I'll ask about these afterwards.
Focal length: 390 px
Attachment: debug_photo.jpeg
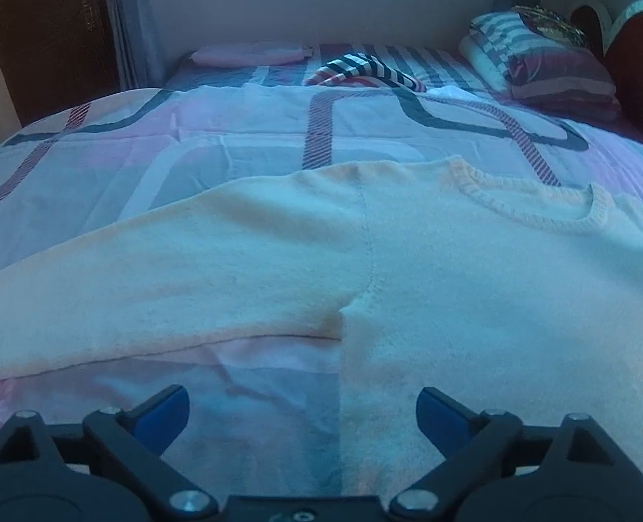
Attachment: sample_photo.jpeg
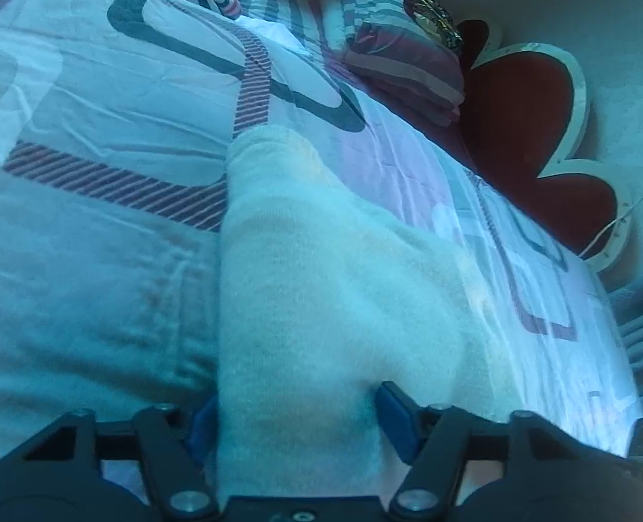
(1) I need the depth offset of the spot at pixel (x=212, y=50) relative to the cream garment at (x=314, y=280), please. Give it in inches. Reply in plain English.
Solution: About 4.8 in further away.
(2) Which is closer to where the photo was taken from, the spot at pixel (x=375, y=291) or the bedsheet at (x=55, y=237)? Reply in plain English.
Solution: It's the bedsheet at (x=55, y=237).
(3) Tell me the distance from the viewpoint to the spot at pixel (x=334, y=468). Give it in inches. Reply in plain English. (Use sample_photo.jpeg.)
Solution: 4.7 in, roughly.
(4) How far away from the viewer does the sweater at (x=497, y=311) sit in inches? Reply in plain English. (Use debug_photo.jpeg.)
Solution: Estimated at 8.2 in.
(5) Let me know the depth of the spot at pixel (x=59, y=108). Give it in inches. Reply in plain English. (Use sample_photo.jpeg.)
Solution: Close to 6.3 in.
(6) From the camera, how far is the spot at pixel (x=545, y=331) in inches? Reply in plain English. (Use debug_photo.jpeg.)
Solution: About 7.8 in.
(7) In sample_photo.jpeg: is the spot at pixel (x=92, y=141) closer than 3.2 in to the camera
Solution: No.
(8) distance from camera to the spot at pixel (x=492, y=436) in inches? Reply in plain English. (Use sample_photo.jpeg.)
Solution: 3.2 in from the camera.
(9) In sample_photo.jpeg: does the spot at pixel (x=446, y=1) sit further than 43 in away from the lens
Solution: Yes.
